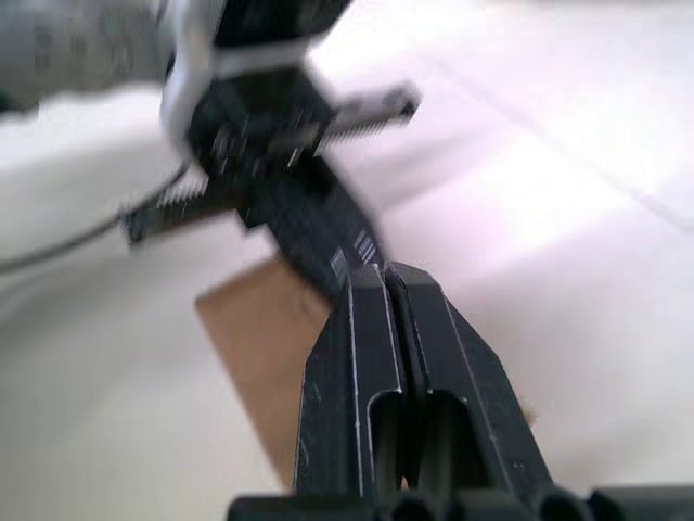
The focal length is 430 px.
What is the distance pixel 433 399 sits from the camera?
62 mm

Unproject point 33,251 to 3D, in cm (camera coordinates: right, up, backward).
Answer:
(-21.5, 0.7, -29.1)

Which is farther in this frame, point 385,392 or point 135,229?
point 135,229

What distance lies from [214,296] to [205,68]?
0.080m

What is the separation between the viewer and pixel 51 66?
183 mm

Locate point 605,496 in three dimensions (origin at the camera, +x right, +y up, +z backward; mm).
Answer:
(31, -28, -50)

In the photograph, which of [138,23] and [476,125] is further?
[476,125]

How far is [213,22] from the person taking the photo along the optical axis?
0.456 ft

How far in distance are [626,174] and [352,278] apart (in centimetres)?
29.0

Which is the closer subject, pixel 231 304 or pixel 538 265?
pixel 231 304

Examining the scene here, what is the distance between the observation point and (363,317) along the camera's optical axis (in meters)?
0.072

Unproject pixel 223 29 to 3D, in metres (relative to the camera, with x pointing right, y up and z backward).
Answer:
(-0.041, 0.077, -0.141)

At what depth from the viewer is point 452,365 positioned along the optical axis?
2.57 inches

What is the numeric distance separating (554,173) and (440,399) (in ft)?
0.921

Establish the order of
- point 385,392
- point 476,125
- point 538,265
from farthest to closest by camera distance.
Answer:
1. point 476,125
2. point 538,265
3. point 385,392

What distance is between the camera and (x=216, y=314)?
0.153 m

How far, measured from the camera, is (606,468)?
17.3 centimetres

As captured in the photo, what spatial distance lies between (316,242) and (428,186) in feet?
0.571

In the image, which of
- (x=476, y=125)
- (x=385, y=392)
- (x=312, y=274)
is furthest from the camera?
(x=476, y=125)

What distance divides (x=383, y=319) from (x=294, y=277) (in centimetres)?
8.2

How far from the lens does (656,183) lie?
0.282m

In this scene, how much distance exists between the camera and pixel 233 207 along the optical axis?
0.160 meters

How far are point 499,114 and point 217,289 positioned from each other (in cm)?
29.1
